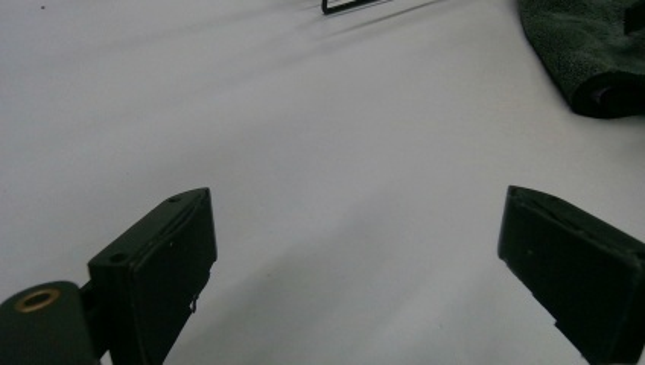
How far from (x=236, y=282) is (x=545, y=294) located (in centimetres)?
10.4

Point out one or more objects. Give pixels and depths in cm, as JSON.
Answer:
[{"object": "cloth", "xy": [586, 46], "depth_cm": 24.0}]

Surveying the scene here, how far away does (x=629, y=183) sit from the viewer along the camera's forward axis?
194 millimetres

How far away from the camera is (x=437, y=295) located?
13.9 cm

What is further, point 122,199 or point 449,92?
point 449,92

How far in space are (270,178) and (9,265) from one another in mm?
106

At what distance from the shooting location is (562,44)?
248 mm

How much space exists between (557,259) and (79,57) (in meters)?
0.25

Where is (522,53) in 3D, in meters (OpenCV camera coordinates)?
(0.161, -0.104, 0.265)

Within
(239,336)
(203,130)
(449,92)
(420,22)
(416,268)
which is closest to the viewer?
(239,336)

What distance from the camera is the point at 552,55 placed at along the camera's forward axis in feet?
0.82

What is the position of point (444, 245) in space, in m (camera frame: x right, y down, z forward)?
(0.057, 0.029, 0.154)

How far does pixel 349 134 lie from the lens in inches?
7.38

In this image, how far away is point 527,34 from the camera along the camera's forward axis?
0.928ft

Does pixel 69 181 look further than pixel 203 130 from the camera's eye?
No

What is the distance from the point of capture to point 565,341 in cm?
13.5

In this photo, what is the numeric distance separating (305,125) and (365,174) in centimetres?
4.5

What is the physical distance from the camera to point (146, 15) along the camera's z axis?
228 millimetres
